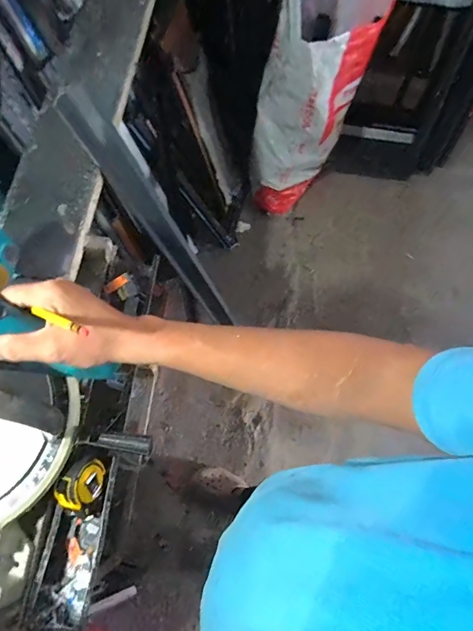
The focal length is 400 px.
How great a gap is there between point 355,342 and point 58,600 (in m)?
0.560

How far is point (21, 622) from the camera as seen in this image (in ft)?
1.622

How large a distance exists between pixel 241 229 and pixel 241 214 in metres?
0.059

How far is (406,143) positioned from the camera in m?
2.066

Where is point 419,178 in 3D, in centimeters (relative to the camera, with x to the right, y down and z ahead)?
(95.1, -70.3, 227.9)

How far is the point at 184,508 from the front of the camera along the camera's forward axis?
1.302 m

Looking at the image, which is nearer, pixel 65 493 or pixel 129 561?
pixel 65 493

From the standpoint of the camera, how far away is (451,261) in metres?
1.893

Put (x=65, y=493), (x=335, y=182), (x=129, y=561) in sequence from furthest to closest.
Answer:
(x=335, y=182) > (x=129, y=561) > (x=65, y=493)

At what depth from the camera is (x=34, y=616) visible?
50.9 cm

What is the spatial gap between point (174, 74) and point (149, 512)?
1423mm

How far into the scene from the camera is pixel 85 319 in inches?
14.16

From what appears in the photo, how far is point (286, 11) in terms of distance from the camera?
1.188 m

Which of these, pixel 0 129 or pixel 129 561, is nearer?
pixel 0 129

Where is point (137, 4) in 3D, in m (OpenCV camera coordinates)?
(-0.221, -0.673, 0.935)

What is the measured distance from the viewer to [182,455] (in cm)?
136.4

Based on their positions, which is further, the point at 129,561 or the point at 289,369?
the point at 129,561

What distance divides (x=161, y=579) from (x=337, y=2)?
184.9 cm

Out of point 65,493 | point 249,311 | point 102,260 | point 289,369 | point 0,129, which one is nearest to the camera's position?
point 289,369

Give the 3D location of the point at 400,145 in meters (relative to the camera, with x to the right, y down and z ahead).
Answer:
(0.770, -0.797, 2.073)

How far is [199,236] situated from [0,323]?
1.343 meters

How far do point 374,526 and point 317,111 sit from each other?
139.1 cm

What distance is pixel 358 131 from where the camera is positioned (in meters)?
1.984
